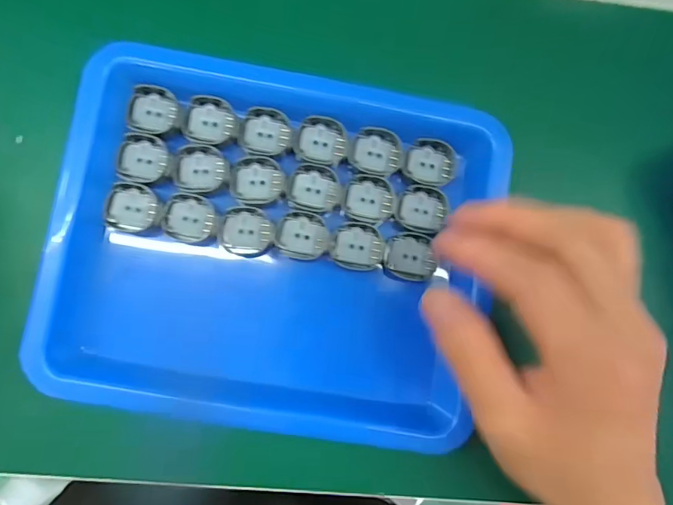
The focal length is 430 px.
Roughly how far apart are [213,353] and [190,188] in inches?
3.46

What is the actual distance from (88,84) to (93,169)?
0.041 m

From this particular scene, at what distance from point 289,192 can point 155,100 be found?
0.085m

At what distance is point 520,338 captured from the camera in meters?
0.156

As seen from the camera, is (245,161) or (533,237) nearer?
(533,237)

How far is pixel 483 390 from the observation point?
6.44 inches

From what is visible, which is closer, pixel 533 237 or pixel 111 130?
pixel 533 237

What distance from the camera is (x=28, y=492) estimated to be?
310 millimetres

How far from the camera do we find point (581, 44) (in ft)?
0.973

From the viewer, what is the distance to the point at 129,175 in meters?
0.226

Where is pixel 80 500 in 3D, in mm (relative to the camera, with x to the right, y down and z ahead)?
(-176, 170, 298)

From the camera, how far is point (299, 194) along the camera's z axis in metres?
0.231

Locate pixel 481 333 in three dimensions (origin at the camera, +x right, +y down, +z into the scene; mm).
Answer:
(55, 31, 164)

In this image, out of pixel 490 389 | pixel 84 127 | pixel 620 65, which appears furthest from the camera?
pixel 620 65

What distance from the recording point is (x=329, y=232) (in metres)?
0.230

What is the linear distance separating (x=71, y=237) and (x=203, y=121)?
3.42 inches

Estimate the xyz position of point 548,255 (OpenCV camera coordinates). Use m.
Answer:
(0.081, 0.001, 0.166)

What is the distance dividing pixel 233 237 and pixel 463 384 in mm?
133

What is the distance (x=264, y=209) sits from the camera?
229 millimetres

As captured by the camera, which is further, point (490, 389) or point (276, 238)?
point (276, 238)

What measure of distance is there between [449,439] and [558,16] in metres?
0.287

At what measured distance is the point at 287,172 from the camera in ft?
0.755

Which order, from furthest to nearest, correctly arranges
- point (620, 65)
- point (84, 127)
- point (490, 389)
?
1. point (620, 65)
2. point (84, 127)
3. point (490, 389)
